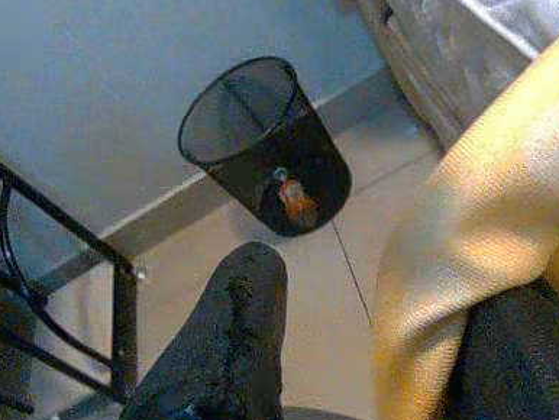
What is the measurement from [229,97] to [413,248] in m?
1.030

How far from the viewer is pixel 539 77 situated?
0.238 feet

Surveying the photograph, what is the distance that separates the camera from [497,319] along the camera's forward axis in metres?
0.072

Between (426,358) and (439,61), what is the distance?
60.3 centimetres

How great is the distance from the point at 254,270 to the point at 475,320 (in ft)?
0.112

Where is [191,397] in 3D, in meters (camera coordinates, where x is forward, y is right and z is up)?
(0.064, -0.010, -0.020)

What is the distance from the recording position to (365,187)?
1026 mm

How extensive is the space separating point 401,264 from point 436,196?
0.011 m

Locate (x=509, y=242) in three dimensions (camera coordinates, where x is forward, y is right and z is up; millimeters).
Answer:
(72, 29, -4)

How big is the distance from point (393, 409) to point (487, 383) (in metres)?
0.016

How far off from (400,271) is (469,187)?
0.049 ft

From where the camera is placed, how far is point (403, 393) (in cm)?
7.9

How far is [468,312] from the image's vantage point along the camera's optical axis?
76mm

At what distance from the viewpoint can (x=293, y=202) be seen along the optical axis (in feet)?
3.200

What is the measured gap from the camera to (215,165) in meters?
0.977

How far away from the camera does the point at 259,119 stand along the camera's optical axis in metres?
1.110

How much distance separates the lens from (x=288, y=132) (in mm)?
923

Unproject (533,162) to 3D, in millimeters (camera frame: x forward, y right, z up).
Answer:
(69, 31, 6)
